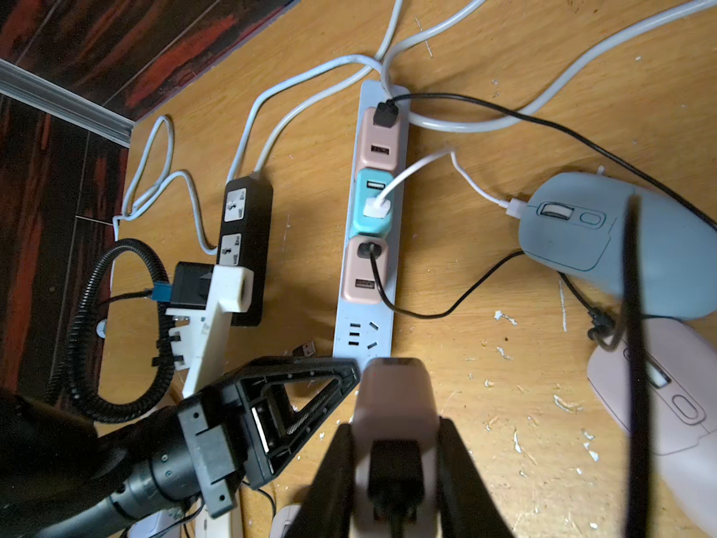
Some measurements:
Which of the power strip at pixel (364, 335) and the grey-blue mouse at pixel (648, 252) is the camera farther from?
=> The power strip is further away.
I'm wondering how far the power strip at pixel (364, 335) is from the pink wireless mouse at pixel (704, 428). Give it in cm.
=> Just about 18.6cm.
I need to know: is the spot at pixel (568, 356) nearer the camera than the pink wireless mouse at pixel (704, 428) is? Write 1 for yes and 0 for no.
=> 0
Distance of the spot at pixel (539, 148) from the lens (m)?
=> It's 0.210m away.
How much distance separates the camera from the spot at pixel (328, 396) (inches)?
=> About 8.5in.
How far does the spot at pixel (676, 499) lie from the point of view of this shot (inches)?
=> It's about 5.8in away.
